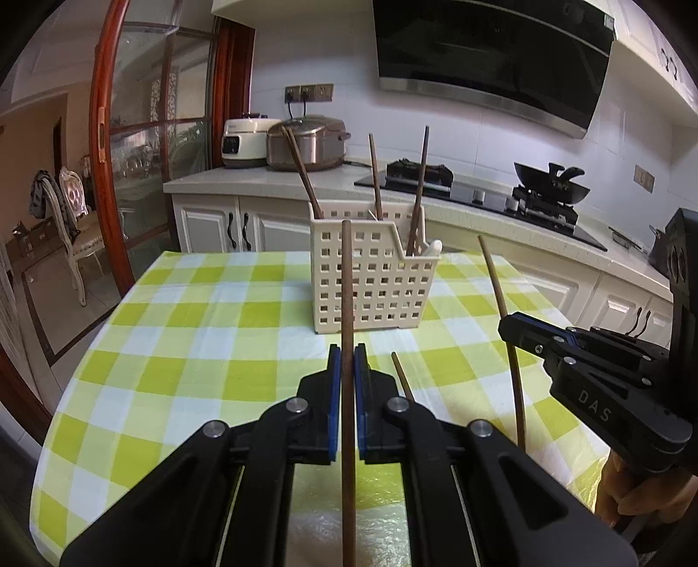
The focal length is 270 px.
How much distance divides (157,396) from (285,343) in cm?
16.8

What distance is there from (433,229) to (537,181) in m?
0.433

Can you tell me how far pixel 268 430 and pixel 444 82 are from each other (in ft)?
3.764

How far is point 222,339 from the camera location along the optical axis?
307 millimetres

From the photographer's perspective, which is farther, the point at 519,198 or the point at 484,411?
the point at 519,198

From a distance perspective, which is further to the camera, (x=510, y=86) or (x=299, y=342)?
(x=510, y=86)

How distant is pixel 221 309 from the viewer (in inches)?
13.98

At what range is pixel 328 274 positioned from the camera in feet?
0.938

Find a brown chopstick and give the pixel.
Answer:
(347, 284)

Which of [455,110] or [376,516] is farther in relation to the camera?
[455,110]

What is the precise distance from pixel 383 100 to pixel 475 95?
40.6 cm

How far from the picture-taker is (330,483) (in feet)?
0.576

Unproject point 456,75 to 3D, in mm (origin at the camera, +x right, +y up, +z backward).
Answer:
(407, 793, -714)

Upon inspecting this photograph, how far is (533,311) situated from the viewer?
1.326ft

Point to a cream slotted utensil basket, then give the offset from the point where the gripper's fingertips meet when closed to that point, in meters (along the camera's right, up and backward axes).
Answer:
(371, 279), offset (0.026, 0.043, -0.170)

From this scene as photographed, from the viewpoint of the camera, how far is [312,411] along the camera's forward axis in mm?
79

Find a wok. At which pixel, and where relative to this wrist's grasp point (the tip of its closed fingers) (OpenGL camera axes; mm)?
[552, 183], offset (619, 348, -466)

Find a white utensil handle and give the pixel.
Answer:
[434, 250]

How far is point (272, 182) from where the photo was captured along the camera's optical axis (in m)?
0.706

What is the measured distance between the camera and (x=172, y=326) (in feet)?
1.028

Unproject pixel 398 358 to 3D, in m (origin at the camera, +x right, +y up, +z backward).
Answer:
(0.059, -0.084, -0.304)
